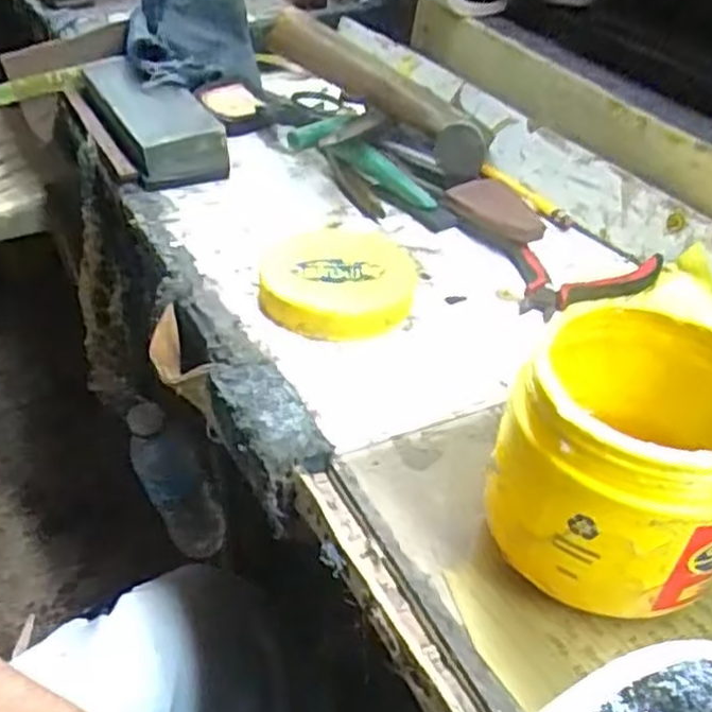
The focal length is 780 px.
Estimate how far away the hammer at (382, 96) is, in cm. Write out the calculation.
Edge pixels: (273, 15), (483, 166)
Actual size parallel to the image plane ≈ 17.8 cm
Size in the image = sqrt((483 - 273)^2 + (166 - 15)^2) = 259 px
Depth = focal length * actual size / size in the image = 780 * 17.8 / 259 = 53.6 cm
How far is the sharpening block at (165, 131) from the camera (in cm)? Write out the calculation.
Edge pixels: (115, 57), (202, 184)
Actual size parallel to the image plane ≈ 11.7 cm
Size in the image = sqrt((202 - 115)^2 + (184 - 57)^2) = 154 px
Depth = focal length * actual size / size in the image = 780 * 11.7 / 154 = 59.3 cm
